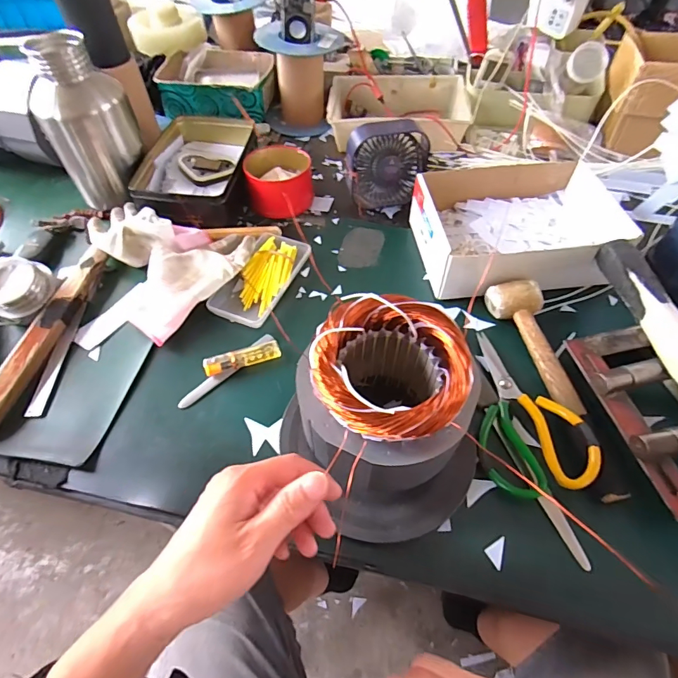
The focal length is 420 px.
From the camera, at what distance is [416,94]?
0.828 metres

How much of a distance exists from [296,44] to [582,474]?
0.780 metres

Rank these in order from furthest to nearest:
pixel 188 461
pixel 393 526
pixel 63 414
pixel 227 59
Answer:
pixel 227 59
pixel 63 414
pixel 188 461
pixel 393 526

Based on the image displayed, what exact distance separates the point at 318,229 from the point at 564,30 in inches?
23.16

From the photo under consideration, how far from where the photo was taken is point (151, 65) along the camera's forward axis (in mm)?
817

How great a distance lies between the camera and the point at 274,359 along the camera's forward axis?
1.670ft

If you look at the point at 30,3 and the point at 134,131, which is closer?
the point at 134,131

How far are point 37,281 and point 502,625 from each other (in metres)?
0.852

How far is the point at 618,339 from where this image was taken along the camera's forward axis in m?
0.479

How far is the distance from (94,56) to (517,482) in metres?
0.832

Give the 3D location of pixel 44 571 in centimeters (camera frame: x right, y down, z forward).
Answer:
(-75.9, 59.7, 109.0)

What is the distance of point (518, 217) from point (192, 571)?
586 mm

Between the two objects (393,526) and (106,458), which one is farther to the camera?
(106,458)

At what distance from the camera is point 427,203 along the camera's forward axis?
1.846 ft

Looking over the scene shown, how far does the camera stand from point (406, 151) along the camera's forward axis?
0.624 meters

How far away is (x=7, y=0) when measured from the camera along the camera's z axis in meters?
1.067

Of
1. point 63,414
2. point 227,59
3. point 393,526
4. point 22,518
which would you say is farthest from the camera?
point 22,518

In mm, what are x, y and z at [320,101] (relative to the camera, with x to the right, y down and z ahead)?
(-37, -463, 827)

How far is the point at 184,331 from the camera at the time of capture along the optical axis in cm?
52.7

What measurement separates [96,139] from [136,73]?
0.672 ft

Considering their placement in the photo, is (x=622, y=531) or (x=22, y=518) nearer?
(x=622, y=531)

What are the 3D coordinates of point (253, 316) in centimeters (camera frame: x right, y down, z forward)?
(-11.1, -2.9, 54.6)

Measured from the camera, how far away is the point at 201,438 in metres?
0.445
